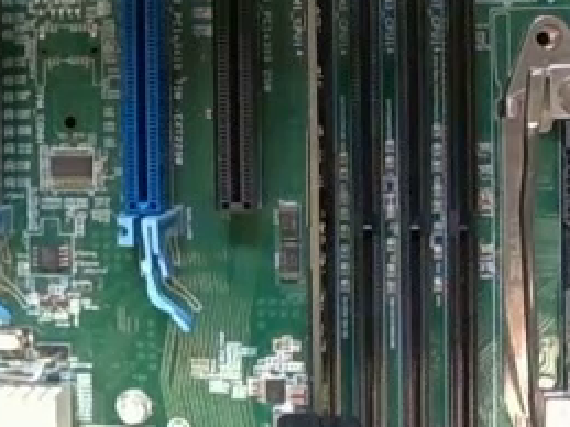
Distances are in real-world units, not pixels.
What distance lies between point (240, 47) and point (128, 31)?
0.025 meters

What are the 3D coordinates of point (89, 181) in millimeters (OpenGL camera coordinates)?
(-46, 8, -201)

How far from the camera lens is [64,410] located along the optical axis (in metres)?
0.202

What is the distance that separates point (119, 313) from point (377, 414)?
63 mm

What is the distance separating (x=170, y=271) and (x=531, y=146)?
0.084m

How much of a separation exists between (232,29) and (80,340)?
0.081 metres

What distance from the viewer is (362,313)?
0.197m

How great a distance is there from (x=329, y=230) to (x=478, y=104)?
0.043 m

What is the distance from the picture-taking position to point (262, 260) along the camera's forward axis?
19.9 centimetres

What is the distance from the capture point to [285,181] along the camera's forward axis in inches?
7.75

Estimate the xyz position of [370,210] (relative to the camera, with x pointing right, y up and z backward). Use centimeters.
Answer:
(1.9, 0.1, -19.4)

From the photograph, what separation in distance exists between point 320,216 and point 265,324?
28 mm

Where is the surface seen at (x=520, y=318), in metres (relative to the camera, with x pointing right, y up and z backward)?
(0.051, -0.022, -0.195)

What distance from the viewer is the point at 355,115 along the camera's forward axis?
191mm

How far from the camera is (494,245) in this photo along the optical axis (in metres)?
0.194

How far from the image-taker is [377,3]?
0.188 m

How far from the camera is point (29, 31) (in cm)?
19.8

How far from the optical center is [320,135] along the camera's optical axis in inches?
7.55
